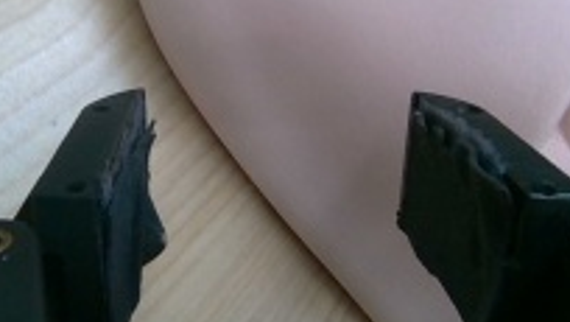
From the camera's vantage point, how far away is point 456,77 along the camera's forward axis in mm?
133

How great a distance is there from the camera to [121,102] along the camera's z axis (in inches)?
3.89

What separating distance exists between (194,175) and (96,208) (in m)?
0.091

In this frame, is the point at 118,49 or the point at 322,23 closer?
the point at 322,23

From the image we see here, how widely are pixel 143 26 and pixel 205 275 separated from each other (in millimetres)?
71

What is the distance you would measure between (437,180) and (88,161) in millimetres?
53

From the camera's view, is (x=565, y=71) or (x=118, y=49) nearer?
(x=565, y=71)

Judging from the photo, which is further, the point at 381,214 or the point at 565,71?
the point at 381,214

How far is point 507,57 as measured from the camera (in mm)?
131

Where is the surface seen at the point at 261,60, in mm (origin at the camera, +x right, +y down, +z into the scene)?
(-6, -24, 146)

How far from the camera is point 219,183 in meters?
0.167

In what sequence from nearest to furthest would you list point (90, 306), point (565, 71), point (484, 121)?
point (90, 306) → point (484, 121) → point (565, 71)

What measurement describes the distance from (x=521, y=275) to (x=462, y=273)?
0.012m

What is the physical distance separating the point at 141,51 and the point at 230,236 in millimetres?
57

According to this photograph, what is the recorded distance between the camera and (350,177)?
0.486 ft

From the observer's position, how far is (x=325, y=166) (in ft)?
0.494

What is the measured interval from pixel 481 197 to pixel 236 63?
3.16 inches

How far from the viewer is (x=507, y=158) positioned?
86mm

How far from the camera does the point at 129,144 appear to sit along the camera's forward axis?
0.089 m

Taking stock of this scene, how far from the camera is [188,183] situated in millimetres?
162

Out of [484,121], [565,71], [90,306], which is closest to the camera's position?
[90,306]

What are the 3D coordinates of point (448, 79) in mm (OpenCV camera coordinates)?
(34, -17, 133)

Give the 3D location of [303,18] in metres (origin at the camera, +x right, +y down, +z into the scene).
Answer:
(0.004, -0.033, 0.141)
